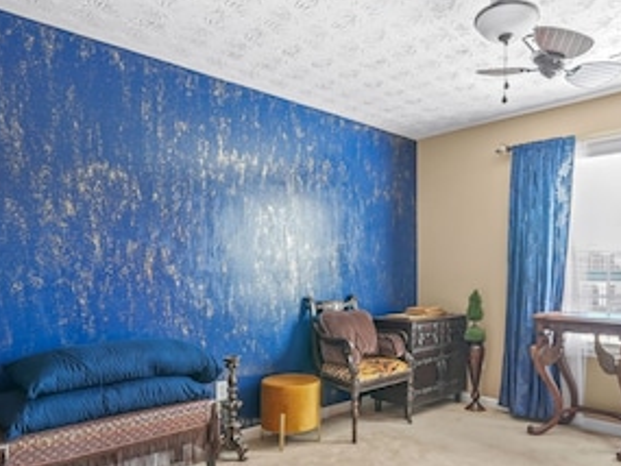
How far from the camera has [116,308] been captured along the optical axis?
3314 millimetres

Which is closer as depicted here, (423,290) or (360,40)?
(360,40)

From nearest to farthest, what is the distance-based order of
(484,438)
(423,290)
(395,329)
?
(484,438), (395,329), (423,290)

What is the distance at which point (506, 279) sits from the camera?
4.32 metres

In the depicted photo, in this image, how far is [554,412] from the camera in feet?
12.0

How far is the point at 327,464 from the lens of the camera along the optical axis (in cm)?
318

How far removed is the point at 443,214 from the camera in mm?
4936

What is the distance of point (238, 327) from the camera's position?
3.84 metres

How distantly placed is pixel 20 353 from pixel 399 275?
3.19m

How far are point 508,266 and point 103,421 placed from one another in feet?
10.8

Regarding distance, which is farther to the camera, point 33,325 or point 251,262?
point 251,262

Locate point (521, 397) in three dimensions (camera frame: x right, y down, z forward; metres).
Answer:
(1.80, 1.40, 3.96)

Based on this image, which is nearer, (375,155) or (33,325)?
(33,325)

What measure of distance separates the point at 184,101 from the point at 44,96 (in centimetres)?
83

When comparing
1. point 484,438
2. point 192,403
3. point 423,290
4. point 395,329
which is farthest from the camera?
point 423,290

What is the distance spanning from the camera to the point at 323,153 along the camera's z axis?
4.46m

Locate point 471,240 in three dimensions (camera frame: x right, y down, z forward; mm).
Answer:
(1573, 89, 4676)

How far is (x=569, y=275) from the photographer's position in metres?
3.94

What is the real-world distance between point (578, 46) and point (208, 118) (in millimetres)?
2451

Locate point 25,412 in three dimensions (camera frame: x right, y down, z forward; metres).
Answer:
(-1.28, 0.85, 2.50)

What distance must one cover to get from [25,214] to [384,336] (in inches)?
106

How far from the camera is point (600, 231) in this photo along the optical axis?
3.78 metres

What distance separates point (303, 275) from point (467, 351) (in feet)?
5.72
